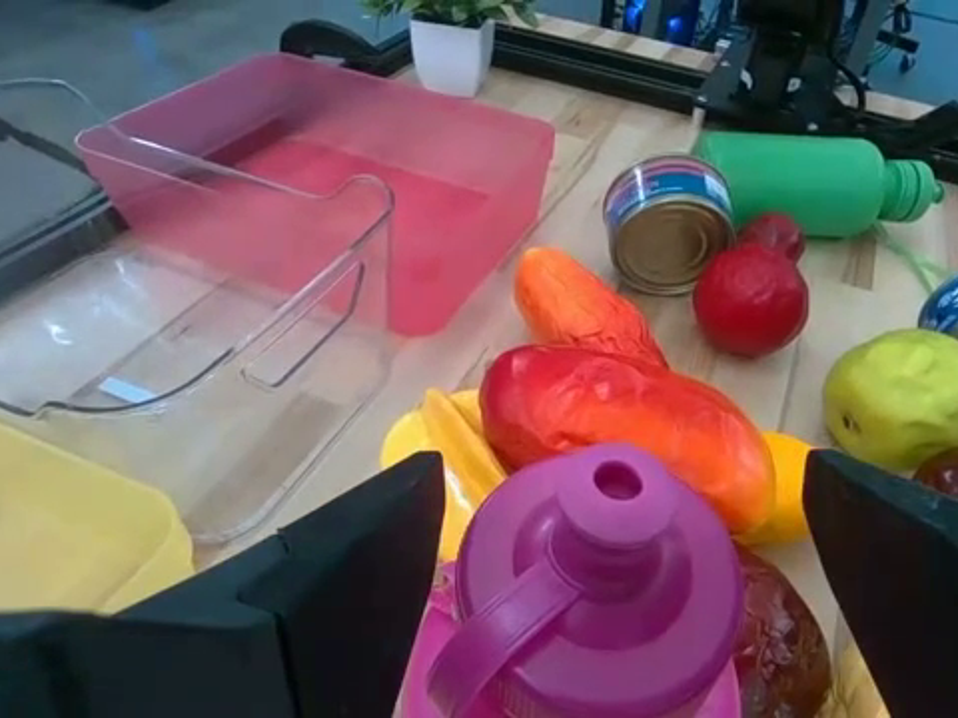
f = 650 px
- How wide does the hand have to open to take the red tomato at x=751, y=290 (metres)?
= 0.065
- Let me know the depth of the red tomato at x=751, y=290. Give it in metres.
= 0.367
